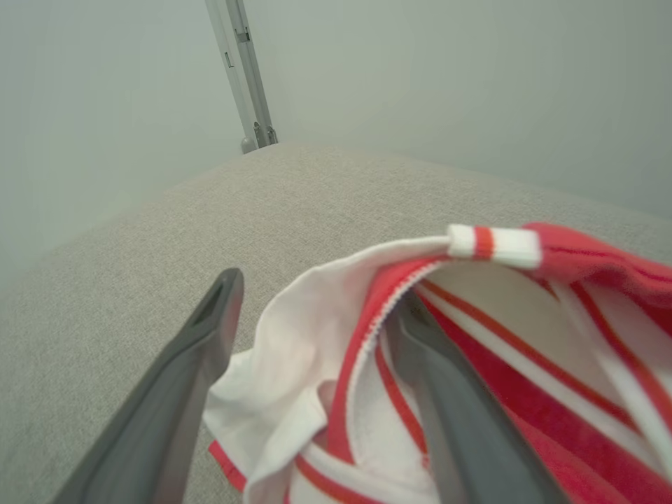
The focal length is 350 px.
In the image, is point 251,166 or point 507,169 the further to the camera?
point 507,169

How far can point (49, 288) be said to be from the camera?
1.068 ft

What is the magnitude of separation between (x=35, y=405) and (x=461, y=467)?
0.298 meters

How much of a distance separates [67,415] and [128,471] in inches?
8.91

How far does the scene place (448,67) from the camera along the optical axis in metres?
0.618

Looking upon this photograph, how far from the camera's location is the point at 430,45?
2.021 feet

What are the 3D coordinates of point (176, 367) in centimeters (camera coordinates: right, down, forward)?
(-3.4, 2.5, 7.1)

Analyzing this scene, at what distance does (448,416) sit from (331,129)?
90.0cm

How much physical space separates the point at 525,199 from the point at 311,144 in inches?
12.17

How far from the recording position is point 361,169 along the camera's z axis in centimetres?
42.0

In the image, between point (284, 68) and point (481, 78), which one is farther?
point (284, 68)

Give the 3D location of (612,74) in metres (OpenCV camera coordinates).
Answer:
(0.362, -0.234, 0.479)

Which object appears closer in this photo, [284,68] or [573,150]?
[573,150]

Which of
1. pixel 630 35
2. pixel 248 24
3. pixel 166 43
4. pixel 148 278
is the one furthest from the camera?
pixel 248 24

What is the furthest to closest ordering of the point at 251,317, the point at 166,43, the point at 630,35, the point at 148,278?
the point at 166,43, the point at 630,35, the point at 148,278, the point at 251,317

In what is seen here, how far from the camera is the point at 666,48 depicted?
0.430 metres

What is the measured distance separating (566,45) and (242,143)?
0.766 metres

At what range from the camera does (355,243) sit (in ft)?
0.948

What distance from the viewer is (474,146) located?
661 millimetres

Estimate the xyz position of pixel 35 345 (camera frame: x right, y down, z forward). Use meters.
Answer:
(-0.260, 0.082, 0.269)

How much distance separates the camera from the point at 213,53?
0.838 m

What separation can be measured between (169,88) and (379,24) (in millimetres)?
495

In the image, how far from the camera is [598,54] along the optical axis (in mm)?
476
